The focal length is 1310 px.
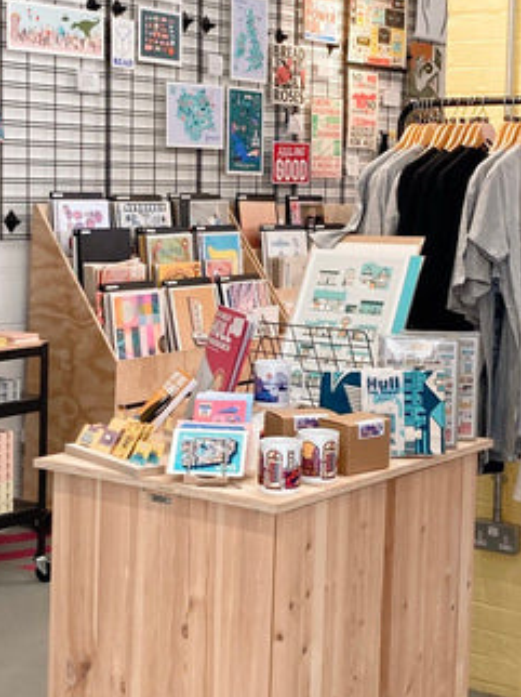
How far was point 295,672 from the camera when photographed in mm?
2814

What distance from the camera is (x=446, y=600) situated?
340 cm

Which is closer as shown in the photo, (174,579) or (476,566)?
(174,579)

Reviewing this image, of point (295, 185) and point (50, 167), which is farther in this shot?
point (295, 185)

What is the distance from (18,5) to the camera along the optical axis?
611 cm

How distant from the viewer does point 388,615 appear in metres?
3.17

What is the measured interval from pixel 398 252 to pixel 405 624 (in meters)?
1.00

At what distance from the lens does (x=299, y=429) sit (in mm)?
3000

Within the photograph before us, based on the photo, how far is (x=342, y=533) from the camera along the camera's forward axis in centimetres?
292

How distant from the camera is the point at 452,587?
11.3 ft

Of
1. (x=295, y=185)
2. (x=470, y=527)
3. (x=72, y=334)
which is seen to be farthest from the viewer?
(x=295, y=185)

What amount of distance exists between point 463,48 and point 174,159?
2.88 meters

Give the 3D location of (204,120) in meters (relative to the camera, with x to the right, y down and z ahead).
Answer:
(-0.31, -1.26, 7.20)

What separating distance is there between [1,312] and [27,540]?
1.08m

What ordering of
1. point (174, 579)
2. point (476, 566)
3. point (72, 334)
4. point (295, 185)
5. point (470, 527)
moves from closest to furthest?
point (174, 579) → point (470, 527) → point (476, 566) → point (72, 334) → point (295, 185)

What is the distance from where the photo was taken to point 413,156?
413 centimetres

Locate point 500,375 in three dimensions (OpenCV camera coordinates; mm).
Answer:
(711, 79, 3865)

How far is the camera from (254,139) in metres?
7.60

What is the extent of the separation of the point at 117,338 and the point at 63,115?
1226mm

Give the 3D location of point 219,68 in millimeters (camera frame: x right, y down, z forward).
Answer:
(-232, -1585, 7336)

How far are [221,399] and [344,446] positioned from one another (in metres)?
0.30

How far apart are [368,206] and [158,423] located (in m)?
1.35
